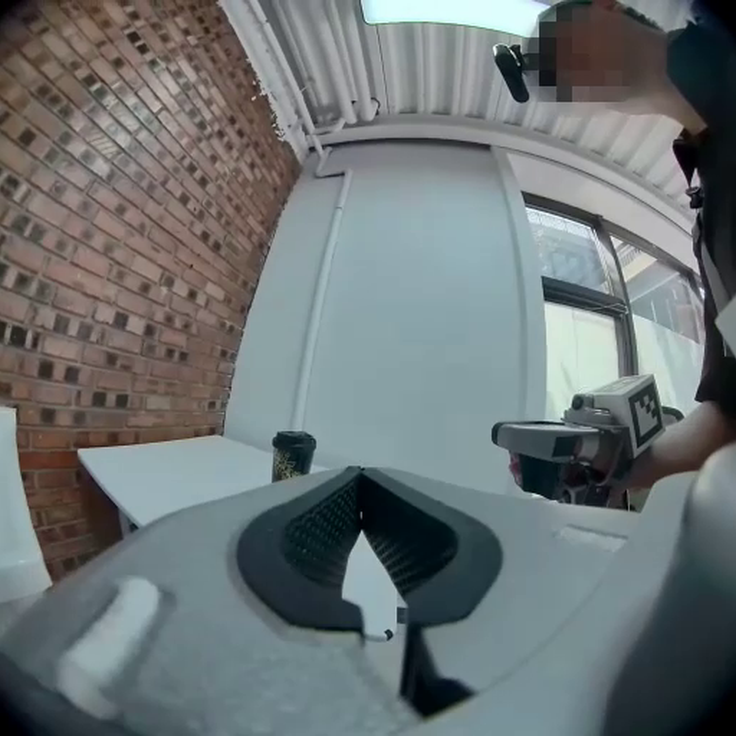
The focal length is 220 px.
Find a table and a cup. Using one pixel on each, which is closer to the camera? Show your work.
Table: at (168, 473), depth ≈ 42.7 cm
Cup: at (293, 456), depth ≈ 37.3 cm
Comparison: 37.3 < 42.7
Closer: cup
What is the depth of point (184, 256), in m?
0.616
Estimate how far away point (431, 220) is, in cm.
91.7
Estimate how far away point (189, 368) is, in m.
0.728
